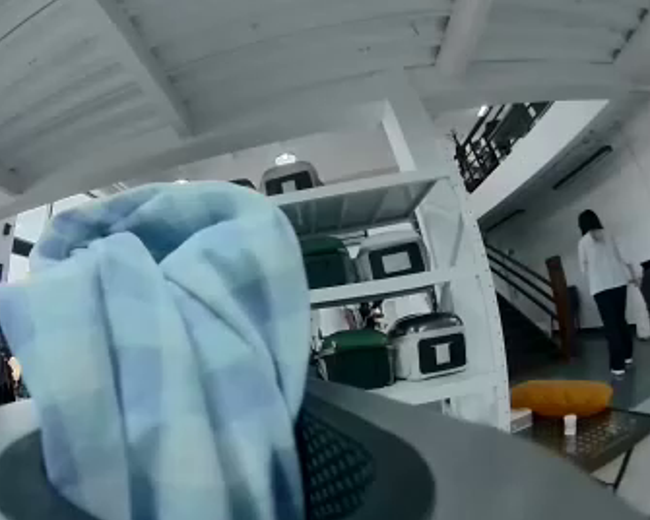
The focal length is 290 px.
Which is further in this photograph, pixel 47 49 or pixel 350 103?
pixel 350 103

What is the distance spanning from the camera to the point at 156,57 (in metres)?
1.292

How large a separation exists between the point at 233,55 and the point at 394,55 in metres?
1.097

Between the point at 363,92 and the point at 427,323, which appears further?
the point at 363,92

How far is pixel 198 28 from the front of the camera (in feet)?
4.026

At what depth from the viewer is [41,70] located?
983 millimetres

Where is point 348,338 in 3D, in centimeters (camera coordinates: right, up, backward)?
(10.3, -32.3, -124.9)

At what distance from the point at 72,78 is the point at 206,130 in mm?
1000

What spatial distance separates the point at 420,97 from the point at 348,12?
0.740m

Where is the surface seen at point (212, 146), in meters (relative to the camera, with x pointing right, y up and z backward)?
(-0.786, 0.840, -1.934)

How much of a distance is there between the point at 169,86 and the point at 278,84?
0.752 meters

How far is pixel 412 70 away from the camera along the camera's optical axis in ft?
6.489

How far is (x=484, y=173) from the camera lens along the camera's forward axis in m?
5.223

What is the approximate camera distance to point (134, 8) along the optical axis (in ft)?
3.148

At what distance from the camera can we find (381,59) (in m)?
1.832

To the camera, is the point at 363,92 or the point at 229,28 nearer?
the point at 229,28

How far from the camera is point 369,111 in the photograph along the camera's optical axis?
1987mm
